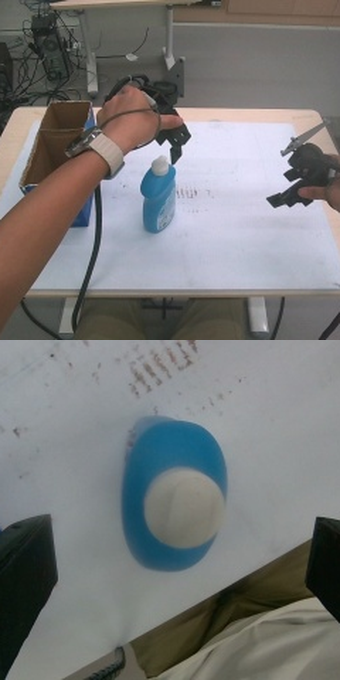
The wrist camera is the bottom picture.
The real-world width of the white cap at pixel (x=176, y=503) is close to 1.2 inches.
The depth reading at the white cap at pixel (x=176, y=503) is 4.6 inches.
